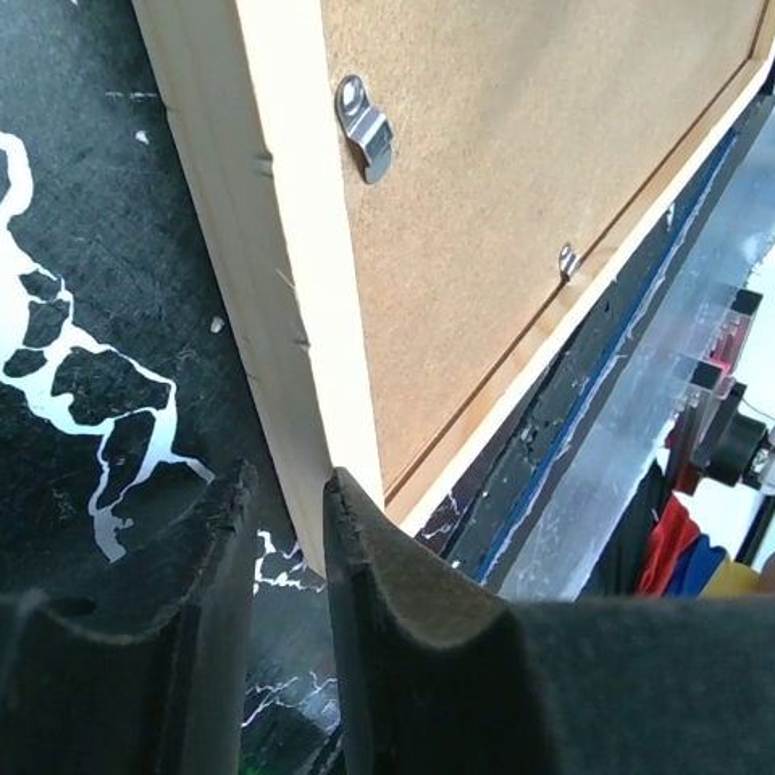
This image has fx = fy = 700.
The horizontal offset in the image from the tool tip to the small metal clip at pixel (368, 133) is 15 mm to the right.
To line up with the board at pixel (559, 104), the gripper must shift right.
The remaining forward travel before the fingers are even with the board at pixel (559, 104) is 104 mm.
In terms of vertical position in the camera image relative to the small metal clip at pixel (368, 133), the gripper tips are further down.
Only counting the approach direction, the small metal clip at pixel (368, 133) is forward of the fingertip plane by 35 mm.
